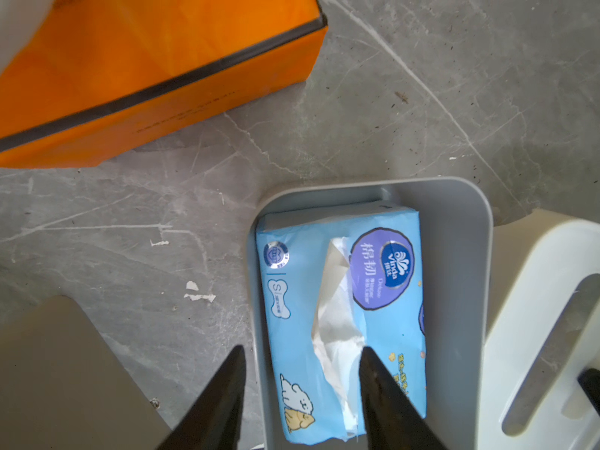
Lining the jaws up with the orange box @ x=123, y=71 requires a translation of 6.9 cm left and 9.2 cm up.
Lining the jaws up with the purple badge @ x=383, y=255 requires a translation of 4.8 cm right and 0.6 cm up.
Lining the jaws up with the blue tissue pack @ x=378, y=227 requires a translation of 4.5 cm right and 1.9 cm up.
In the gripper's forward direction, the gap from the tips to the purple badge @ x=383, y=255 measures 5.6 cm.
